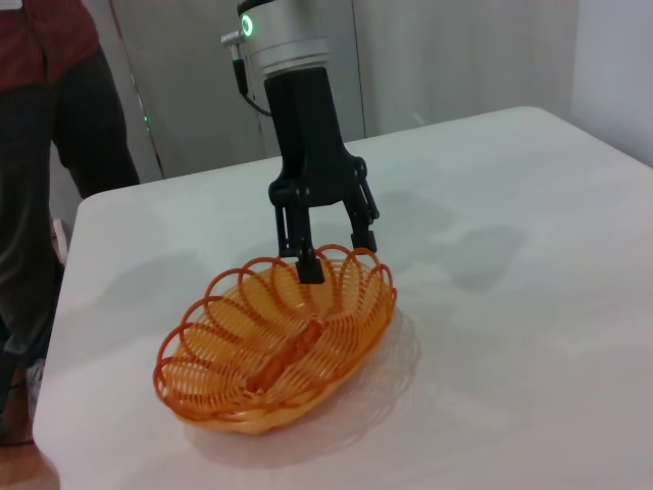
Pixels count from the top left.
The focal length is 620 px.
[request] the camera and the yellow basket at (277,342) less than 100 cm apart? Answer yes or no.
[reply] Yes
[request] Work out which of the surface at (351,364) and the surface at (127,362) is closer to the camera.
[reply] The surface at (351,364)
[request] Work out whether the surface at (237,239) or the surface at (558,300) is the more distant one.
[reply] The surface at (237,239)
[request] Determine whether the surface at (586,208) or the surface at (634,360) is closer to the camera.
[reply] The surface at (634,360)
[request] What's the distance to the surface at (39,427) from the camera position?
[reply] 44 cm
